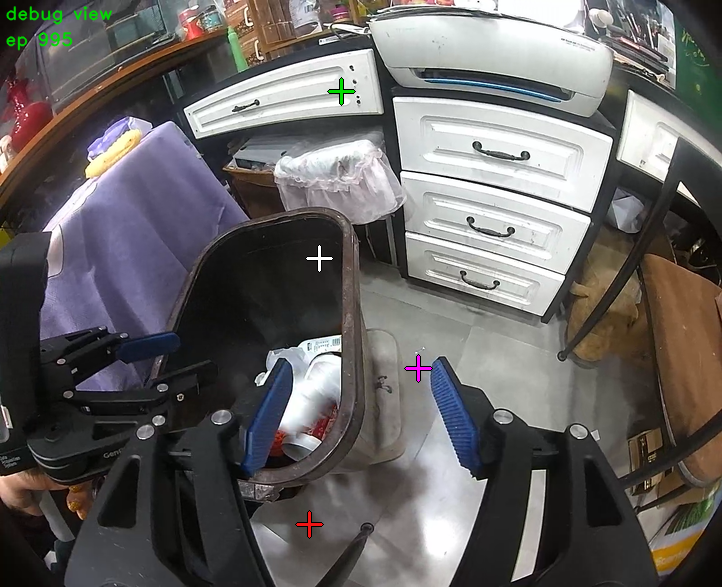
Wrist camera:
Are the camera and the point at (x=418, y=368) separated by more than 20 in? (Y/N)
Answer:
Y.
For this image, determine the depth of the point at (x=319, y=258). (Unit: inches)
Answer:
Roughly 14.6 in from the viewpoint.
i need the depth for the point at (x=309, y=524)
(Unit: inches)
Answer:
About 19.7 in from the camera.
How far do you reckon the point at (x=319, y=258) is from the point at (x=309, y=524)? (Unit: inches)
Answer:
Just about 25.3 in.
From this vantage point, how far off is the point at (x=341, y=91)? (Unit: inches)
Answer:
Roughly 18.6 in from the viewpoint.
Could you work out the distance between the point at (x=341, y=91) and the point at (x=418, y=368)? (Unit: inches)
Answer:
I'd say 27.8 in.
